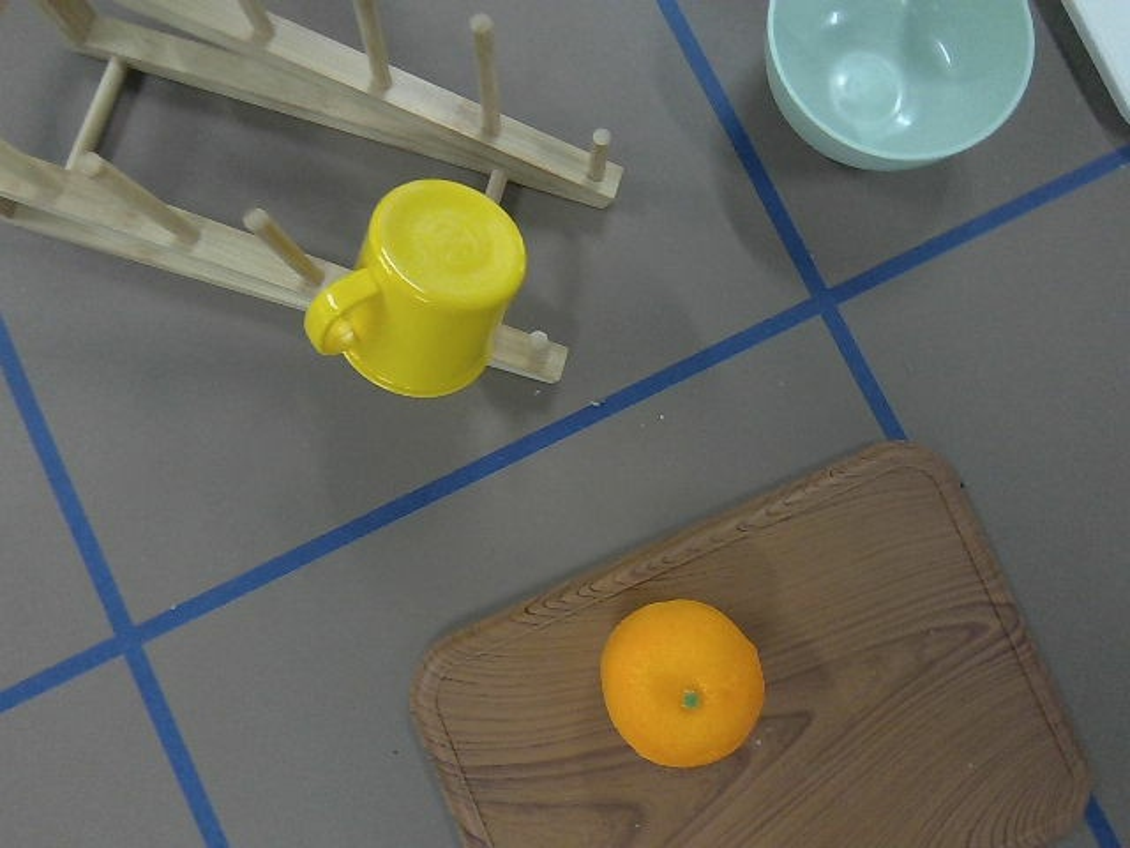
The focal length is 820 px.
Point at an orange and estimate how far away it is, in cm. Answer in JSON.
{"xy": [680, 670], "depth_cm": 34.3}
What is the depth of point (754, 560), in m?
0.400
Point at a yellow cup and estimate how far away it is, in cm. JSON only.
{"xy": [414, 318], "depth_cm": 31.0}
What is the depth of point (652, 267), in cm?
42.5
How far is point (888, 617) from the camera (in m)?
0.402
